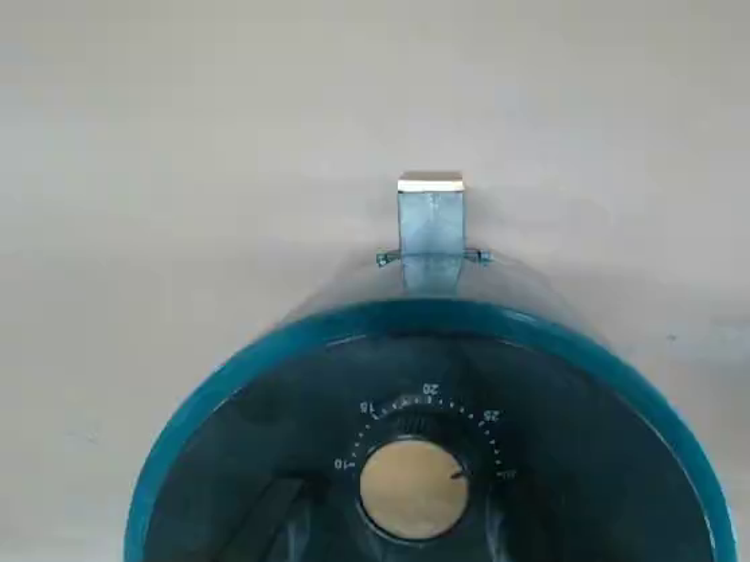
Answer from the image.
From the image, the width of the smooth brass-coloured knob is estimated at 3.0 centimeters.
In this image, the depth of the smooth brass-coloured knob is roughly 14.4 centimeters.
